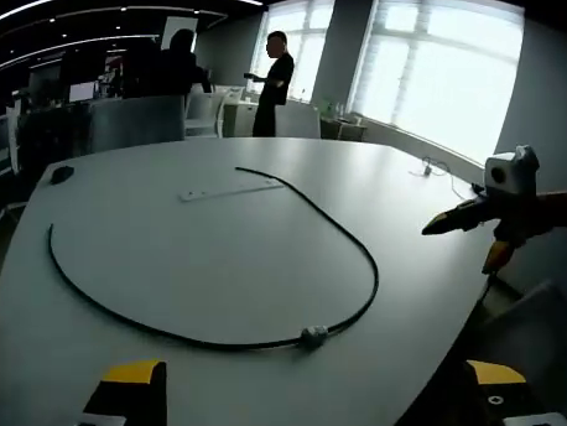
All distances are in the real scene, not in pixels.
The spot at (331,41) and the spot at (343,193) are 3200mm apart.
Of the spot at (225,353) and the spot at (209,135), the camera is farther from the spot at (209,135).
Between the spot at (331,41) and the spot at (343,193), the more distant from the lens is the spot at (331,41).
